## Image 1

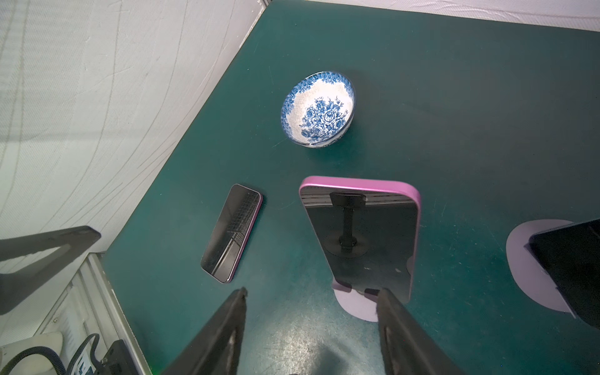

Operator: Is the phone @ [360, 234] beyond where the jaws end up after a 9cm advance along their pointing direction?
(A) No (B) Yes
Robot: (A) No
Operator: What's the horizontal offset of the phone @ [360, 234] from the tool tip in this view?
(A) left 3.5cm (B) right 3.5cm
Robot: (B) right 3.5cm
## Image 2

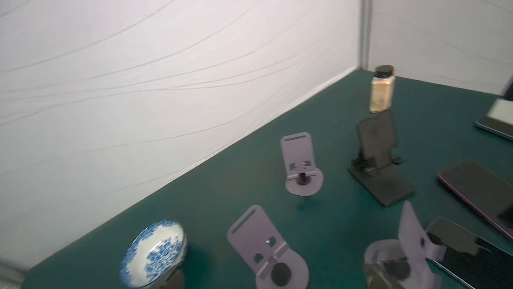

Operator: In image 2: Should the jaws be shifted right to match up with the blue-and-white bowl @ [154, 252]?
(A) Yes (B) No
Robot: (B) No
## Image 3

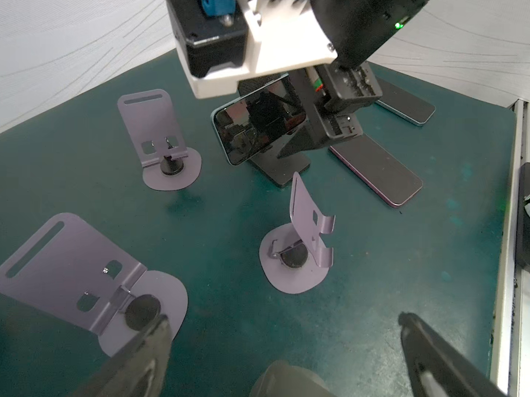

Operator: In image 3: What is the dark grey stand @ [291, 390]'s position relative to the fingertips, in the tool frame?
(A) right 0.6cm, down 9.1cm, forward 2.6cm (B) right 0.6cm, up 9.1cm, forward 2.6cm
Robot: (A) right 0.6cm, down 9.1cm, forward 2.6cm
